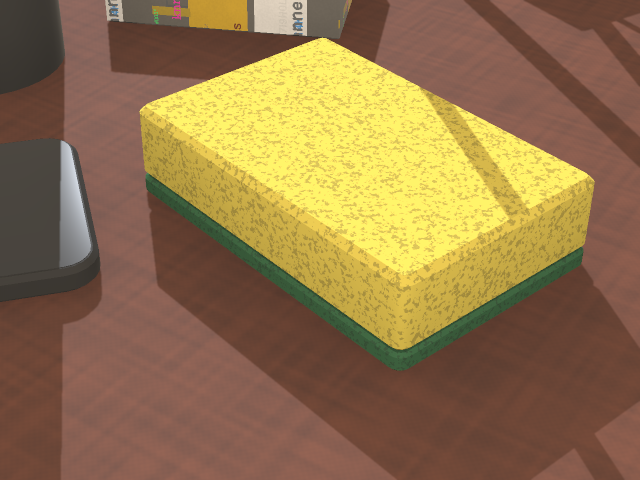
> Of the point at 120,119 and the sponge at 367,196, which is a longer way from the camera?
I'd go with the point at 120,119.
> Roughly how far is the sponge at 367,196 from the point at 40,466 in the actual scene? Measure in centimetres.
I get 10.8 cm.
> Who's farther from the camera here, the point at 40,466 or the point at 251,31?
Probably the point at 251,31.
